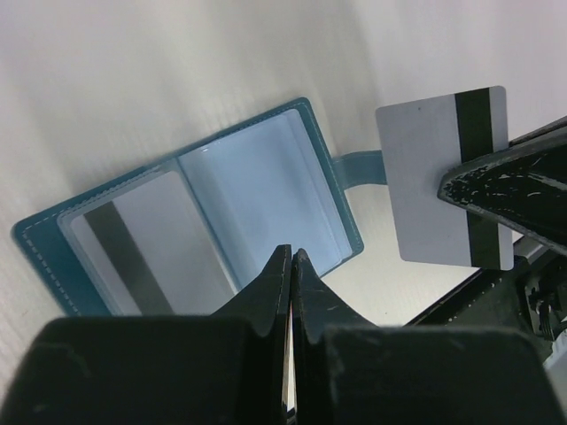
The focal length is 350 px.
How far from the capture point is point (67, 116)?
15.2 cm

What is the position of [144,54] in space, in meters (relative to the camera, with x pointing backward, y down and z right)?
(-0.162, -0.075, -0.068)

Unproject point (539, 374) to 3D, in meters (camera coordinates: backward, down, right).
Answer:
(-0.031, 0.015, 0.023)

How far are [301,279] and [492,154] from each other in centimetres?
9.7

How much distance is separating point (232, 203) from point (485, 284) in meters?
0.238

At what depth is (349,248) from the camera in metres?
0.224

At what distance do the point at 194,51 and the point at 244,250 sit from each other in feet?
0.342

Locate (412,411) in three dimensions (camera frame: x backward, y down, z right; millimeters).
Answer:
(-29, 17, 10)

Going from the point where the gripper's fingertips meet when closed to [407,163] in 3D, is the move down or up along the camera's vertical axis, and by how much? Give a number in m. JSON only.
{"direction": "up", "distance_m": 0.043}

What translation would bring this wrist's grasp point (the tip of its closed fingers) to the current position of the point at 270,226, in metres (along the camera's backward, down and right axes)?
(-0.044, -0.012, -0.011)

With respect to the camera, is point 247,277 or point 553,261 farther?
point 553,261

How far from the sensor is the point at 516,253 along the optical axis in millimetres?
310

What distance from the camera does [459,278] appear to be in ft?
0.918

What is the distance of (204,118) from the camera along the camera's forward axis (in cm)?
17.8

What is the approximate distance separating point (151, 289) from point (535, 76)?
0.341m

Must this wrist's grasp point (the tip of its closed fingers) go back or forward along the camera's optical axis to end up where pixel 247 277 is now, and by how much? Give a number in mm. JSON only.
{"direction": "forward", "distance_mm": 39}

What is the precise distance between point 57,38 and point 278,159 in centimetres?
11.4

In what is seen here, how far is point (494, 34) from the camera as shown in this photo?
0.265 meters

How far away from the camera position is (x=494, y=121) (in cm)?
13.9

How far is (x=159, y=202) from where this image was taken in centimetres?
16.0

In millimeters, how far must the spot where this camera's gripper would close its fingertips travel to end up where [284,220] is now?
50

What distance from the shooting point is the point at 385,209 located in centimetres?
23.8

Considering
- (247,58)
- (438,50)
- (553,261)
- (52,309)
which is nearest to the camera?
(52,309)

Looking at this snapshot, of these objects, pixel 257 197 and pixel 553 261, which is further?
pixel 553 261

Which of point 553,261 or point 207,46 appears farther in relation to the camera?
point 553,261

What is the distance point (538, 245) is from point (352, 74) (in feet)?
0.824

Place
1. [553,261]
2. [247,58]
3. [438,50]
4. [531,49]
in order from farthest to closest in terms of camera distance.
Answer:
[553,261] > [531,49] > [438,50] > [247,58]
